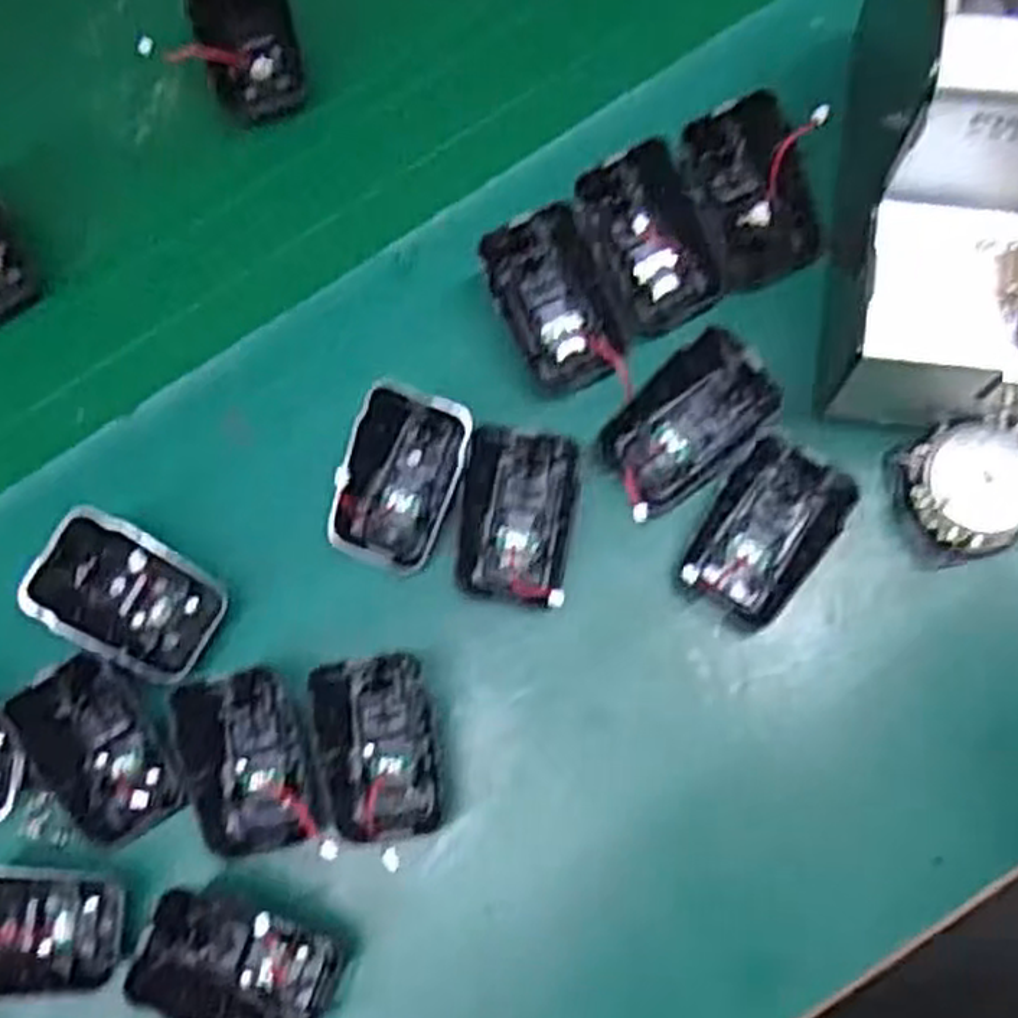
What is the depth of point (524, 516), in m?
0.388
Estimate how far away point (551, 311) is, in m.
0.399
